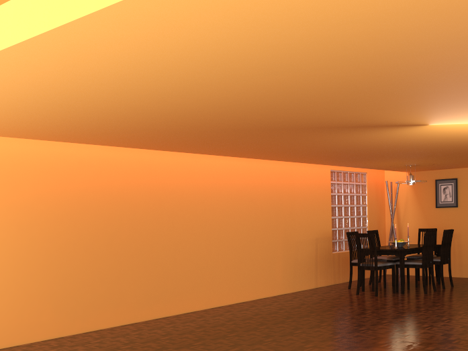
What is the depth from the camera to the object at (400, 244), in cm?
823.1
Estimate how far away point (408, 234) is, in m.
8.420
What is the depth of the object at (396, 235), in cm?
797.2
